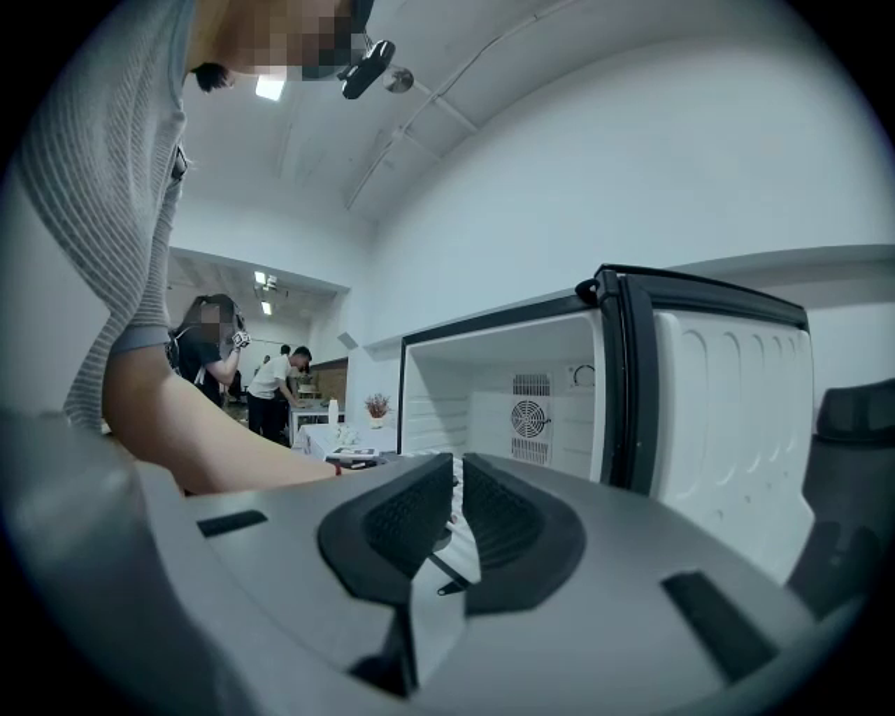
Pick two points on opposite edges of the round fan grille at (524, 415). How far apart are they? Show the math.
Actual size ≈ 8.1 cm
Endpoints: (515, 406), (541, 431)
Size in the image = √((541 − 515)² + (431 − 406)²) = 36 px
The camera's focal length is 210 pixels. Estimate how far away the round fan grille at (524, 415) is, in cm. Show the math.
Depth = focal length × actual size / size in the image = 210 × 8.1 / 36 = 47.2 cm
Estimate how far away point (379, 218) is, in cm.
224.8
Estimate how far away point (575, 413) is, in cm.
37.3
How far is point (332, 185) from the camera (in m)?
1.833
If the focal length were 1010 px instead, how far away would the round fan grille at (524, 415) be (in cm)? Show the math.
Depth = focal length × actual size / size in the image = 1010 × 8.1 / 36 = 227.2 cm
